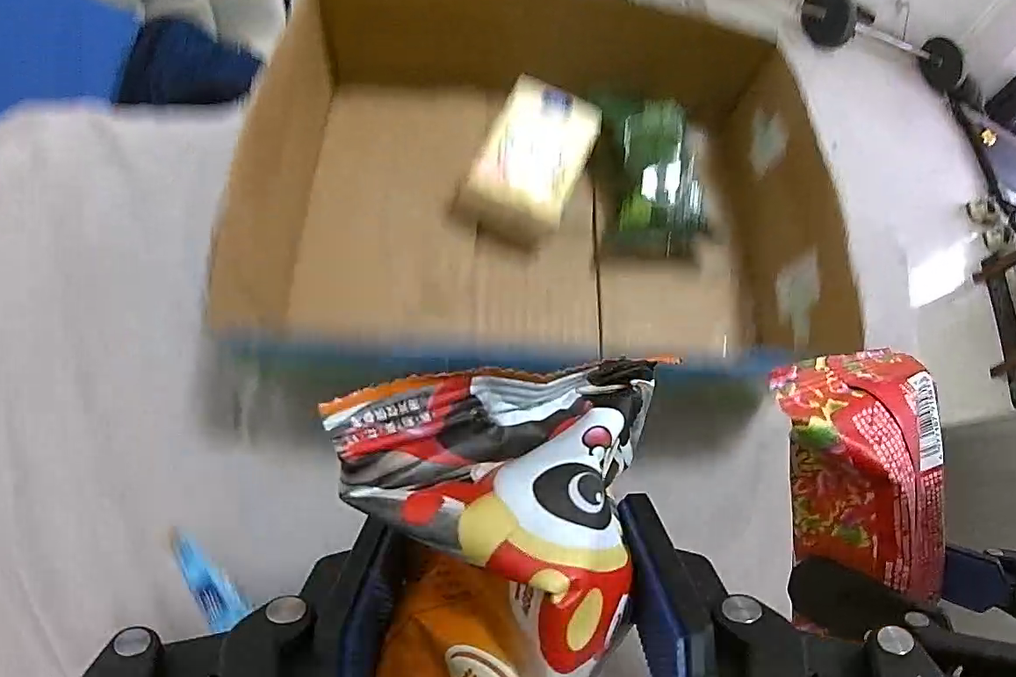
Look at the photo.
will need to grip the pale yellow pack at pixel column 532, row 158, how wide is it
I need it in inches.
2.5 inches
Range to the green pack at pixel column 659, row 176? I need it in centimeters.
32.9 centimeters
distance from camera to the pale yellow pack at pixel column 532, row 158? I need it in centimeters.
32.4 centimeters
